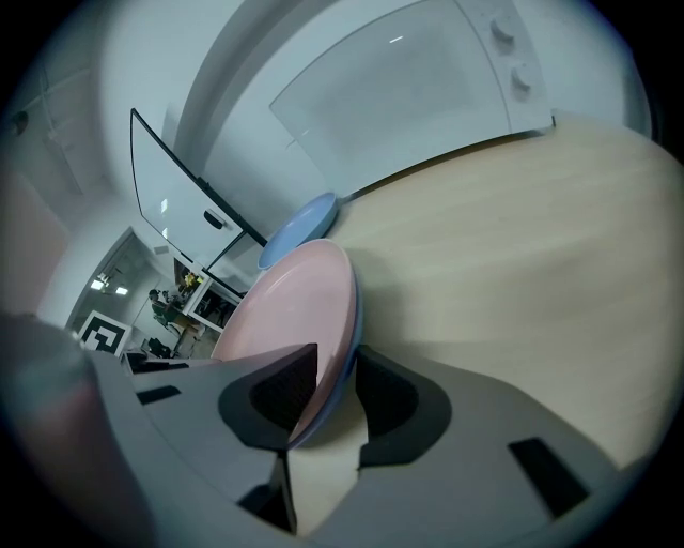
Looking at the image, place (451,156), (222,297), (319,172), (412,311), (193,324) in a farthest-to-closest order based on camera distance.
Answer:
(193,324) → (222,297) → (319,172) → (451,156) → (412,311)

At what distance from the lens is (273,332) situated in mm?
167

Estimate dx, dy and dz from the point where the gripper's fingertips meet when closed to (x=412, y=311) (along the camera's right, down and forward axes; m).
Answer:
(0.065, -0.019, 0.015)

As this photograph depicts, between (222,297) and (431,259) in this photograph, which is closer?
(431,259)

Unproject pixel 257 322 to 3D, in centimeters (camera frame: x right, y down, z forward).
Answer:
(-10.7, 6.8, 18.9)

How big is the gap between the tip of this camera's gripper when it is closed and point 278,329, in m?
0.085

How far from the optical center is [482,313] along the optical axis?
0.088m

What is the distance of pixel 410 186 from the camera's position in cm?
23.8

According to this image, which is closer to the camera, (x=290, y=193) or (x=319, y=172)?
(x=319, y=172)

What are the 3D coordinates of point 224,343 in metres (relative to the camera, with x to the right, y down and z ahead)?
(-0.162, 0.103, 0.188)

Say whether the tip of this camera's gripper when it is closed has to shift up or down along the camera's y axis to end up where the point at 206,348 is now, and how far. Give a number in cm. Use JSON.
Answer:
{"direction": "down", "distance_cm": 143.2}

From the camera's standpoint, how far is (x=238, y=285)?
7.295 feet

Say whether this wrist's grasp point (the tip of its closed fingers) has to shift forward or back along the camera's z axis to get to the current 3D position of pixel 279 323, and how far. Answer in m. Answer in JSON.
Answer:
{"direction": "forward", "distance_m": 0.062}

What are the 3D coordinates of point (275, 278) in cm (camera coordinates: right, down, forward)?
(-8.7, 1.2, 20.9)

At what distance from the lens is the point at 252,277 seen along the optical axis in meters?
1.854

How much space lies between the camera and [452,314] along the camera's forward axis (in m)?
0.101

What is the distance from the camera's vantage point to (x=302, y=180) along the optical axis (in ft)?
2.421

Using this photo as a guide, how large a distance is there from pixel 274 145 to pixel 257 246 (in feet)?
2.897

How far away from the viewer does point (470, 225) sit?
0.131 metres

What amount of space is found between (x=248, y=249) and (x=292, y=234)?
1195mm

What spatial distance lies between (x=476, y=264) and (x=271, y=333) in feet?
0.688

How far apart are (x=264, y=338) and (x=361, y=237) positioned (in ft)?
0.605

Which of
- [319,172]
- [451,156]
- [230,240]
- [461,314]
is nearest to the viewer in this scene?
[461,314]

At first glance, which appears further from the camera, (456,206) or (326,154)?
(326,154)

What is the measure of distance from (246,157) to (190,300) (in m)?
1.908

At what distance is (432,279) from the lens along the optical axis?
12.7cm

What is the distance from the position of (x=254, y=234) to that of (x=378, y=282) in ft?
2.330
